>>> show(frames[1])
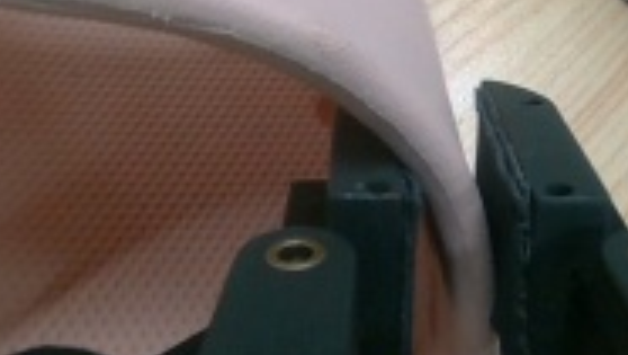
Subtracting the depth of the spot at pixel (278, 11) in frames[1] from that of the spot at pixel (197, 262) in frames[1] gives 6 centimeters.
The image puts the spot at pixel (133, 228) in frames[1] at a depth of 14 centimeters.
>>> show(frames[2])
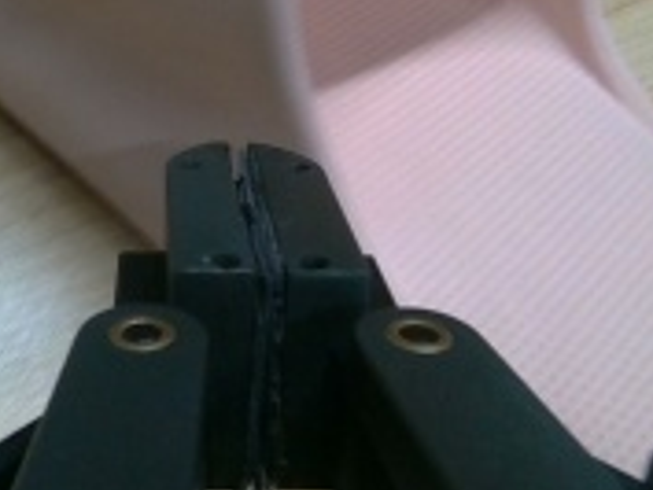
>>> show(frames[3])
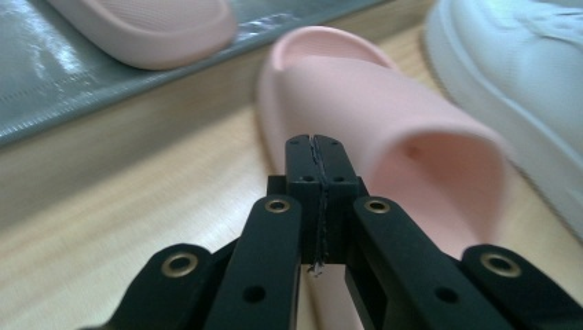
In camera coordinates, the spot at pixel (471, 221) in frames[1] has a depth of 9 centimeters.
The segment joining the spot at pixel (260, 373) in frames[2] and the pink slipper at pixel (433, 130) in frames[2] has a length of 11 centimeters.
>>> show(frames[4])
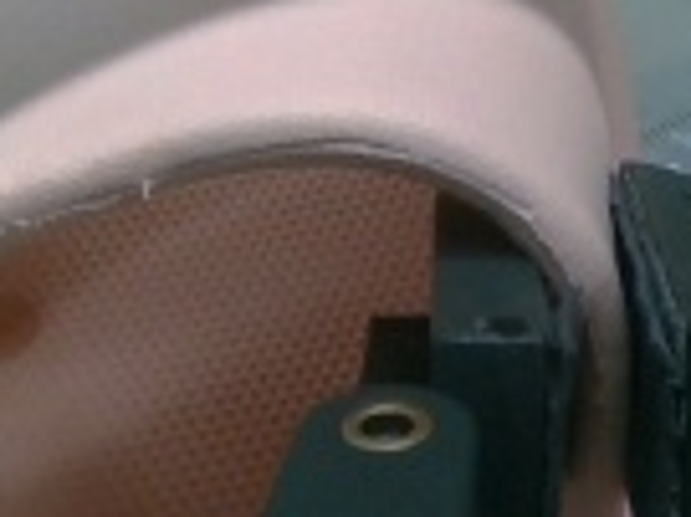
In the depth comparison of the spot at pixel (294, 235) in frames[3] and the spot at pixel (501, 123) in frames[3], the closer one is the spot at pixel (294, 235) in frames[3].
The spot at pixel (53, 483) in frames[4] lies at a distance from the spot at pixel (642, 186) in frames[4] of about 8 centimeters.
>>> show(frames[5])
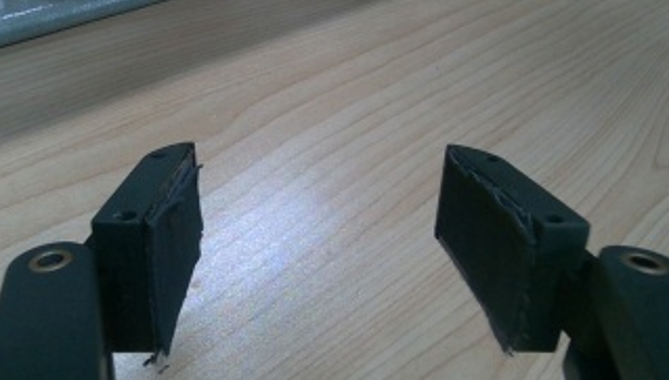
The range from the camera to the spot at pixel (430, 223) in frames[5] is 18 centimeters.
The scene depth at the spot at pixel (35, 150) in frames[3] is 15 centimeters.
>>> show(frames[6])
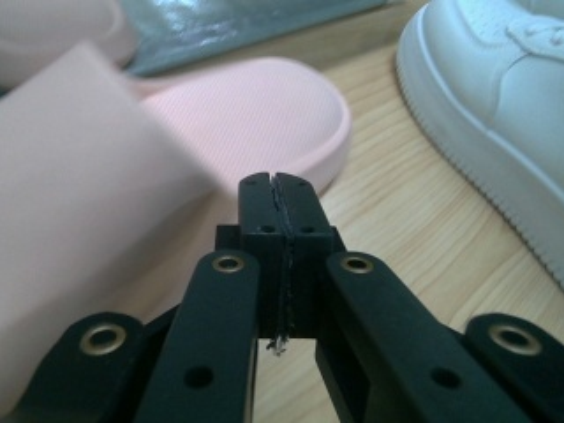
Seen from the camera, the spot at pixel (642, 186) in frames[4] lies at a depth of 11 centimeters.
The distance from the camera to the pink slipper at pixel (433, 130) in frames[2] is 18 centimeters.
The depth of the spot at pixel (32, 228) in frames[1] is 14 centimeters.
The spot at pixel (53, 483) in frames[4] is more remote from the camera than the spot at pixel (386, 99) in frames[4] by 5 centimeters.
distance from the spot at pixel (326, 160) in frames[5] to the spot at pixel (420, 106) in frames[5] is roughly 6 centimeters
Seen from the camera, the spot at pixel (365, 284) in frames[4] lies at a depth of 15 centimeters.
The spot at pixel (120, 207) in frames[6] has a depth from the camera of 12 centimeters.
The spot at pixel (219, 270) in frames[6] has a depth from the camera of 7 centimeters.
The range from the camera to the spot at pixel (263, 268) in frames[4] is 15 centimeters.
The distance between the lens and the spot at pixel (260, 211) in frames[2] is 10 centimeters.
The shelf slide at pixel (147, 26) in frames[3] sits 17 centimeters from the camera.
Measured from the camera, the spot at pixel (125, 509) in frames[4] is 15 centimeters away.
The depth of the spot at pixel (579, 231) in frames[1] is 8 centimeters.
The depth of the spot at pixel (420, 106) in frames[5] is 22 centimeters.
